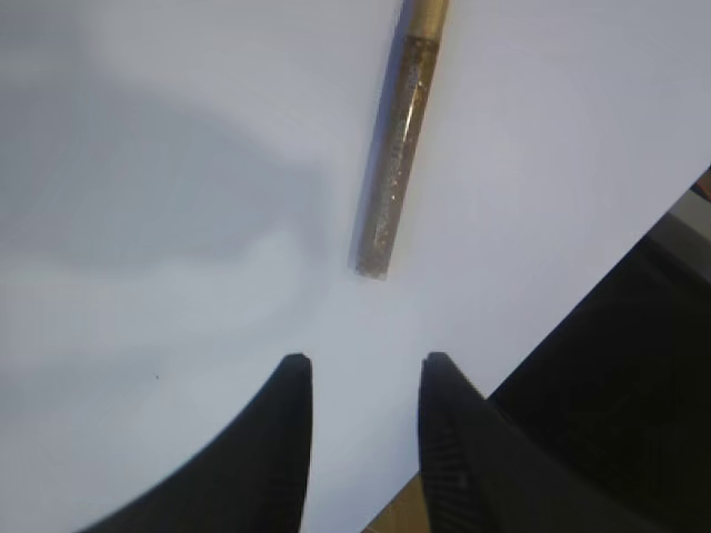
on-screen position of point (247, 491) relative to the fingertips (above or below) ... below
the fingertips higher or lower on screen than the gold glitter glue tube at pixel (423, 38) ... lower
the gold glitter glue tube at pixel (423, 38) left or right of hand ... right
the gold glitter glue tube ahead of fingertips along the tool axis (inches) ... 4
